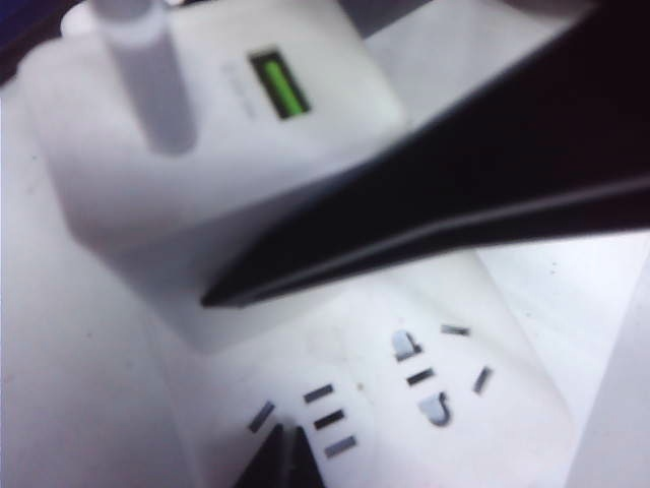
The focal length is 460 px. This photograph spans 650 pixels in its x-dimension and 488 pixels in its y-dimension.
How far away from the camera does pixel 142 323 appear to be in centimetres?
14.0

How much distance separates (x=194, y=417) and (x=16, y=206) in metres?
0.090

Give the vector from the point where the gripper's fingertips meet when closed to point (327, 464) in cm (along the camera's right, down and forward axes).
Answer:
(0.8, 2.2, 3.2)

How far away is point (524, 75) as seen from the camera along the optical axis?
0.046m

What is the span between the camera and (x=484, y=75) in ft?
0.623

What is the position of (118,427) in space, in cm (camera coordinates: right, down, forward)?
(-6.0, 5.1, 12.9)

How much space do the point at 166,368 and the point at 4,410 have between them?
0.044m

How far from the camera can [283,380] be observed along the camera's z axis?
0.437 ft

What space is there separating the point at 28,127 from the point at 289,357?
12.2cm

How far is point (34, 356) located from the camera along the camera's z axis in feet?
0.437

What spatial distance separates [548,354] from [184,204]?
0.133 m

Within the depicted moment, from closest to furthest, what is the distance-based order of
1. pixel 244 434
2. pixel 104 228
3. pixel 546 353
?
pixel 104 228
pixel 244 434
pixel 546 353

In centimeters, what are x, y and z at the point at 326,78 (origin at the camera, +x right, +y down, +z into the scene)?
(-0.1, -2.2, 6.1)

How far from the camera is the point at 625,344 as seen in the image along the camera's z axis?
15.3 centimetres

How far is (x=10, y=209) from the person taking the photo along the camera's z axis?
149mm

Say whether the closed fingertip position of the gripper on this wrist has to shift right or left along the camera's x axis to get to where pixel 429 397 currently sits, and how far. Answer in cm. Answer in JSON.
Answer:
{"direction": "right", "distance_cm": 3.8}

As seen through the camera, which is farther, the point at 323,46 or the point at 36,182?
the point at 36,182

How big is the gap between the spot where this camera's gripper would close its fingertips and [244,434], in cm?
4.0

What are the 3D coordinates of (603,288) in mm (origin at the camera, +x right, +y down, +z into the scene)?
(93, 15, 159)

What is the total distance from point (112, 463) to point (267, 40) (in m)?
0.119

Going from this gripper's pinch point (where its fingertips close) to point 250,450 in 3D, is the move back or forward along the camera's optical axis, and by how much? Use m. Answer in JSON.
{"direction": "forward", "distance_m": 0.032}

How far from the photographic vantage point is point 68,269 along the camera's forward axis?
0.144 m

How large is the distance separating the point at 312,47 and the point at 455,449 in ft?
0.387

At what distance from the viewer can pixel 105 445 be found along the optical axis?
0.415ft

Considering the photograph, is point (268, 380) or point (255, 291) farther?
point (268, 380)

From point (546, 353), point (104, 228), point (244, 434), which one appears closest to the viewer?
point (104, 228)

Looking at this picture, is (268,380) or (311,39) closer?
(311,39)
